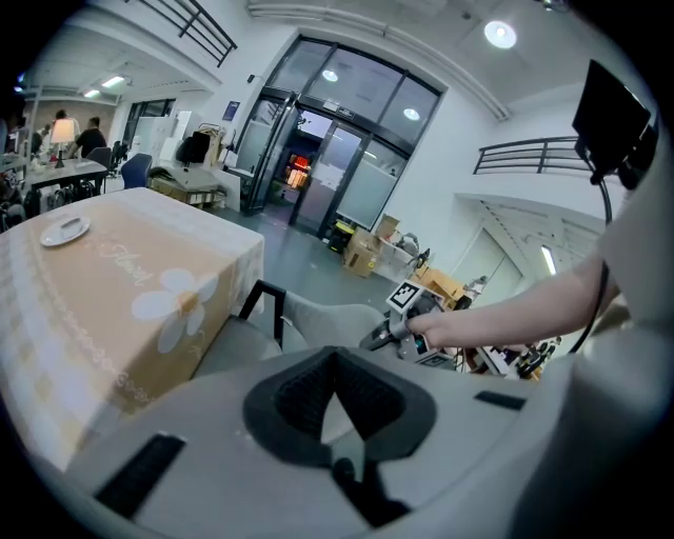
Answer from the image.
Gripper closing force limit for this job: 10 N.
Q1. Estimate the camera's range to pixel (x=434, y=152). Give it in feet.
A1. About 8.2 feet.

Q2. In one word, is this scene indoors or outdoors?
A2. Indoors

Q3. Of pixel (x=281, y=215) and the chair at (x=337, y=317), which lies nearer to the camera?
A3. The chair at (x=337, y=317) is closer to the camera.

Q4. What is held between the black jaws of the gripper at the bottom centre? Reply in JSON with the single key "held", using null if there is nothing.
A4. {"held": null}

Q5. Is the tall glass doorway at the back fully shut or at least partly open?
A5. At least partly open

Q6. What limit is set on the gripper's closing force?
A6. The gripper's closing force is limited to 10 N.

